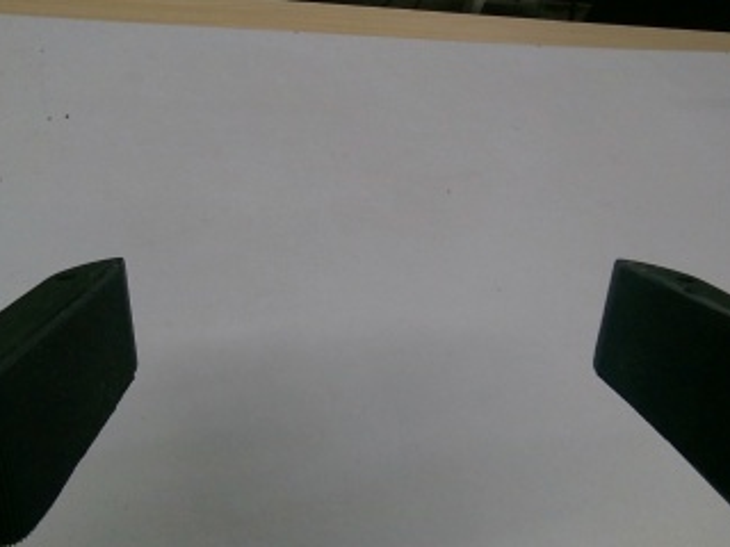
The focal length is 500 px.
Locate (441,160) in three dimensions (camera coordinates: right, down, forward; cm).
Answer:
(4.3, -6.4, 28.4)

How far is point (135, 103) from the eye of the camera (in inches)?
10.20

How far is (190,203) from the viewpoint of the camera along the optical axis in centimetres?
22.2

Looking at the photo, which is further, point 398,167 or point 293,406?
point 398,167

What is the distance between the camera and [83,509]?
0.138 m

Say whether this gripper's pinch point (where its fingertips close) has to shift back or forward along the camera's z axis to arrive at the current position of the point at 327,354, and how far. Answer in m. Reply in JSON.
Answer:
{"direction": "forward", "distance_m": 0.077}

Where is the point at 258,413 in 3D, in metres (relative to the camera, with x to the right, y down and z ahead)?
(-0.037, 0.048, 0.168)

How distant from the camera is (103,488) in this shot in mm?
143

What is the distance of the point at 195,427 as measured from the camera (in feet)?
0.526

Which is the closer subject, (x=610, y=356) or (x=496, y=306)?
(x=610, y=356)

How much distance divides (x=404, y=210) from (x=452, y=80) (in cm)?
14.4

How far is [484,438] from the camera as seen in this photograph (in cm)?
18.1

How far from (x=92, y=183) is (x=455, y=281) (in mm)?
171

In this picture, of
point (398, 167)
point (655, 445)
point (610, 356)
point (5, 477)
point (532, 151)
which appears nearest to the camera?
point (5, 477)

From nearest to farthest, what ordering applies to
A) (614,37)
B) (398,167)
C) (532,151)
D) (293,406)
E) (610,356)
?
1. (610,356)
2. (293,406)
3. (398,167)
4. (532,151)
5. (614,37)

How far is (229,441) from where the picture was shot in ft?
0.525

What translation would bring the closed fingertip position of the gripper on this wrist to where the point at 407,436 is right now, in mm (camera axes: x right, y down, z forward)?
(12, 55, 64)

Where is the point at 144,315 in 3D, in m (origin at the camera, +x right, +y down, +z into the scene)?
(-0.083, 0.016, 0.181)

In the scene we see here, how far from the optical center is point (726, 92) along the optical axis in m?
0.425

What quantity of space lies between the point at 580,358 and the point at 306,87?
0.216m

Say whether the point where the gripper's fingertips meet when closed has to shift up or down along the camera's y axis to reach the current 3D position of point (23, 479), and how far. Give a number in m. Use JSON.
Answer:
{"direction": "down", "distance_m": 0.025}

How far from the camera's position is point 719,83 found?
1.431 feet

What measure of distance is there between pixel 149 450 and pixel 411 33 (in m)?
0.394

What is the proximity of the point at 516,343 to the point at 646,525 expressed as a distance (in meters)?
0.076

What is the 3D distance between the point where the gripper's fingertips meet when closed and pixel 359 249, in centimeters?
11.6

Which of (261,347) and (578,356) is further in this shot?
(578,356)

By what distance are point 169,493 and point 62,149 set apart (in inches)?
6.80
